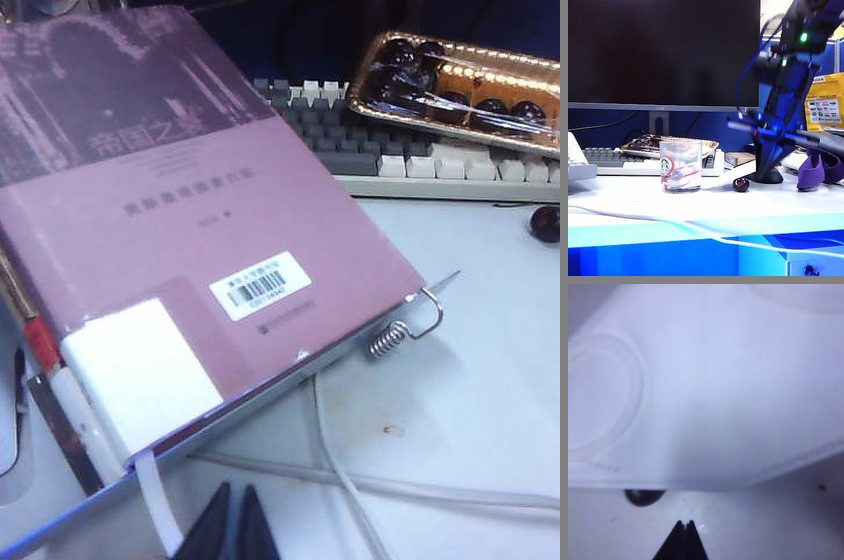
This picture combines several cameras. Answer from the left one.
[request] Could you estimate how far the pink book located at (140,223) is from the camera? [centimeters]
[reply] 21.1 centimeters from the camera.
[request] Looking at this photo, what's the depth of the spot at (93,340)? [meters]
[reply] Depth: 0.180 meters.
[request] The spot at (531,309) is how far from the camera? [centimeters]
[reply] I'd say 32.5 centimeters.
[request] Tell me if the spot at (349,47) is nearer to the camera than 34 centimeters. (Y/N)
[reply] N
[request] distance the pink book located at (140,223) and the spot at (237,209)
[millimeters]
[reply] Roughly 42 millimeters in a straight line.
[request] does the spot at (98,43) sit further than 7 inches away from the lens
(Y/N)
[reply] Y
